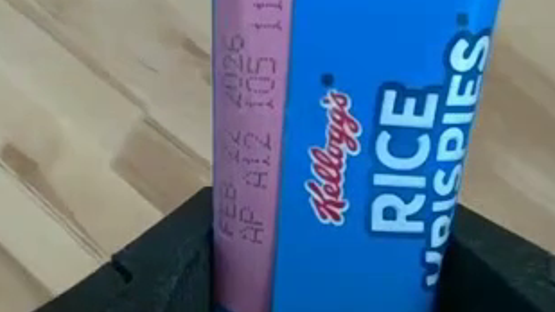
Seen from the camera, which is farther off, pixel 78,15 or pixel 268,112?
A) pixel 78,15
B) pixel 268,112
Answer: A
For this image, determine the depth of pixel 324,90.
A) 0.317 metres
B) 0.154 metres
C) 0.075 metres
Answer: C
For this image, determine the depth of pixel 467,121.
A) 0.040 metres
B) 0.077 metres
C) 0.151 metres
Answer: B
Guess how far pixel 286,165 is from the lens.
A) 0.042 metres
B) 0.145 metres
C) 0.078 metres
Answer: C
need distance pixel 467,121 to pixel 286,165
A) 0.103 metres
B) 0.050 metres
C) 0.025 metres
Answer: C
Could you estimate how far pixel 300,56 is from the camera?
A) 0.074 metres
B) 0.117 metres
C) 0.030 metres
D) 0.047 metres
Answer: A
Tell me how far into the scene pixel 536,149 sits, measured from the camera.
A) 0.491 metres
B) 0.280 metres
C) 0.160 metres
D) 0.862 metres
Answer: B
